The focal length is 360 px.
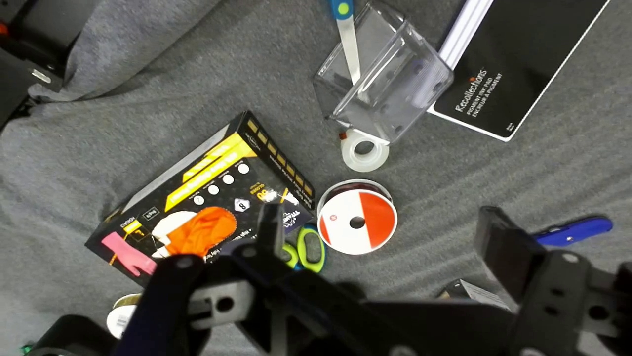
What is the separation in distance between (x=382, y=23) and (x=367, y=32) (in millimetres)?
18

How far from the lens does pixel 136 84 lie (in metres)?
0.39

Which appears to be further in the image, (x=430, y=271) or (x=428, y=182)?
(x=430, y=271)

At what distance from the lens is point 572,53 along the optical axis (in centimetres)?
37.1

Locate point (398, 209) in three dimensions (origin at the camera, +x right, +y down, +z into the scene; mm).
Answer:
(109, 39, 479)

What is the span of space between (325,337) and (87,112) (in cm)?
43.0

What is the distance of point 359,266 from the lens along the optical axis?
0.53 m

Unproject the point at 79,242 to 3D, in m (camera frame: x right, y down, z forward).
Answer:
(-0.324, 0.085, 0.497)

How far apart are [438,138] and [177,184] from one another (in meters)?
0.30

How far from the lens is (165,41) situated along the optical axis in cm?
35.0

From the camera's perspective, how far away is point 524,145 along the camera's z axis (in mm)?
438

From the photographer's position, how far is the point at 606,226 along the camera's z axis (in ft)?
1.62

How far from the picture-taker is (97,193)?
0.46 m

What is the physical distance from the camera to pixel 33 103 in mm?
392

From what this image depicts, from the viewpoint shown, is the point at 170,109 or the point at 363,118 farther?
the point at 170,109

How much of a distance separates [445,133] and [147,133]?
348 mm

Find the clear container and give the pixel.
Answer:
[388, 84]

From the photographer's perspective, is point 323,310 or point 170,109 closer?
point 323,310
